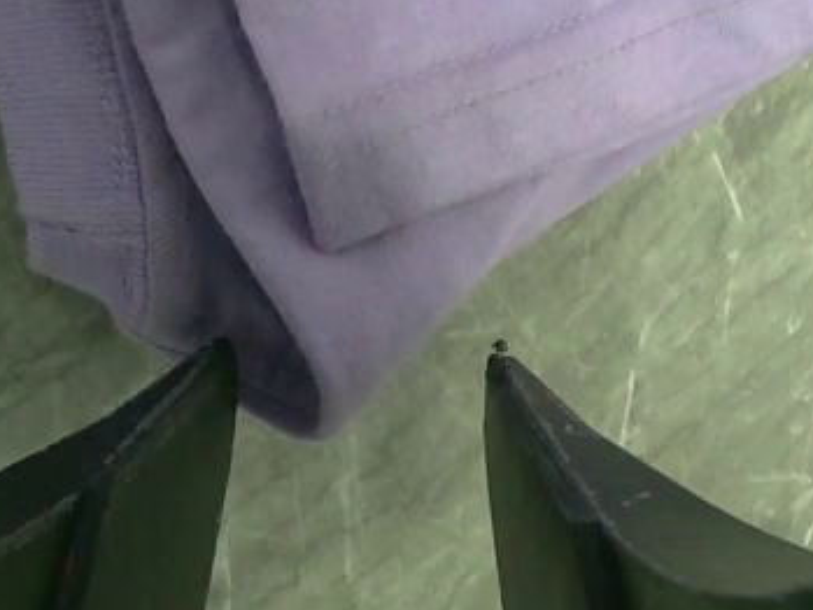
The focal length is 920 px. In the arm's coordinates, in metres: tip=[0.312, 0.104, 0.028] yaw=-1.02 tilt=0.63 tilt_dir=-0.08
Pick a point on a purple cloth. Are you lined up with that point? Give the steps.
Purple cloth: at (331, 376)
Where the gripper would land if lowered vertically: (358, 372)
Gap right in the image: about -0.007 m
Gap up in the image: about 0.004 m
Image right, in the arm's axes = (cos(yaw), sin(yaw)) = (cos(-1.02), sin(-1.02)) = (0.523, -0.852)
Image up, in the arm's axes = (-sin(yaw), cos(yaw)) = (0.852, 0.523)
Move = gap right * image right + gap up * image up = -0.007 * (0.523, -0.852) + 0.004 * (0.852, 0.523) = (0.000, 0.008) m
Goal = tip + move = (0.312, 0.104) + (0.000, 0.008) = (0.312, 0.112) m
Distance to move = sqrt(0.000^2 + 0.008^2) = 0.008 m
Lined up (within 0.02 m)? 0.008 < 0.02, so yes
